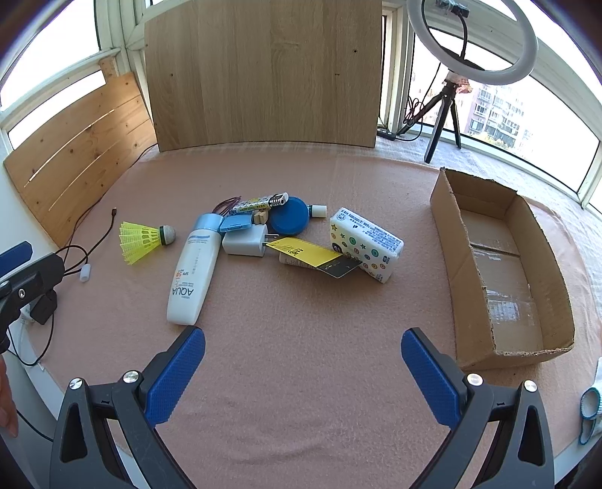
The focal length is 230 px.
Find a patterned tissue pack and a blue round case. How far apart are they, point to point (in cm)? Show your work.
Patterned tissue pack: at (364, 242), depth: about 20.9 cm
Blue round case: at (289, 216), depth: about 27.8 cm
Gap across the image: about 8.2 cm
Depth gap = 27.8 - 20.9 = 6.9 cm
Distance = sqrt(gap across the image^2 + depth gap^2) = sqrt(8.2^2 + 6.9^2) = 10.7 cm
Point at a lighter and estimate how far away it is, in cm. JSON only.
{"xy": [260, 203], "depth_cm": 27.3}
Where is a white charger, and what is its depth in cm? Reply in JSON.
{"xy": [244, 244], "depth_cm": 25.6}
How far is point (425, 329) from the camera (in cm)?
20.3
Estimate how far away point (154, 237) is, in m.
0.267
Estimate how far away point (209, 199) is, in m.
0.342
